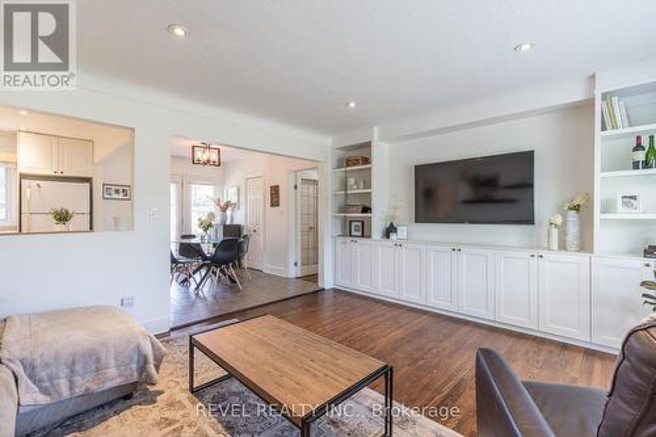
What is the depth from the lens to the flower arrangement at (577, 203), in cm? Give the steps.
Opposite edges: (564, 209), (589, 197)
Actual size across the line of sight: about 27.0 cm
Apparent size = sqrt((589 - 564)^2 + (209 - 197)^2) = 28 px
Focal length: about 300 px
Depth = focal length * actual size / apparent size = 300 * 27.0 / 28 = 289.3 cm
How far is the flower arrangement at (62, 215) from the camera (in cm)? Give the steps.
Opposite edges: (50, 214), (74, 214)
Actual size across the line of sight: about 26.2 cm
Apparent size = 74 - 50 = 24 px
Depth = focal length * actual size / apparent size = 300 * 26.2 / 24 = 327.5 cm
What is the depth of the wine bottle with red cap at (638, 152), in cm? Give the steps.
Opposite edges: (639, 134), (639, 169)
Actual size across the line of sight: about 30.1 cm
Apparent size = 169 - 134 = 35 px
Depth = focal length * actual size / apparent size = 300 * 30.1 / 35 = 258.0 cm
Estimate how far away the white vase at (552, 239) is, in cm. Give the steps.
Opposite edges: (552, 224), (552, 250)
Actual size across the line of sight: about 26.0 cm
Apparent size = 250 - 224 = 26 px
Depth = focal length * actual size / apparent size = 300 * 26.0 / 26 = 300.0 cm
